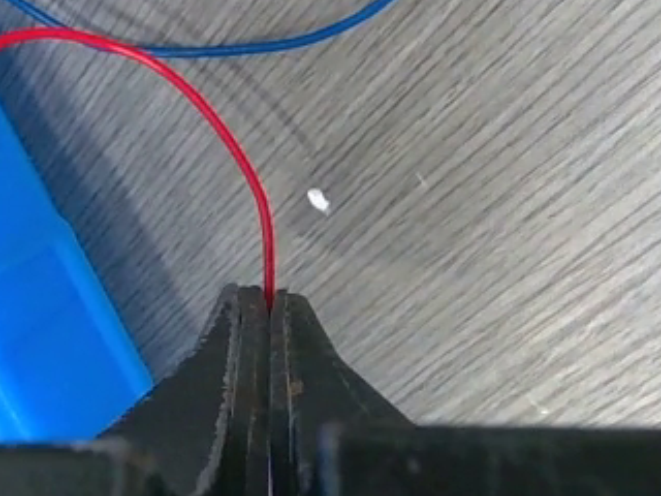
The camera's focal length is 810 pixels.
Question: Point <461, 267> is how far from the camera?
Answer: 16.1 centimeters

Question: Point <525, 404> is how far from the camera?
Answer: 17.1 centimeters

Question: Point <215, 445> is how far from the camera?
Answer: 7.6 centimeters

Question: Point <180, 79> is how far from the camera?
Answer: 15.4 centimeters

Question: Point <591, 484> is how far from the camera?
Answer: 3.4 centimeters

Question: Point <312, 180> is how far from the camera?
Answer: 16.1 centimeters

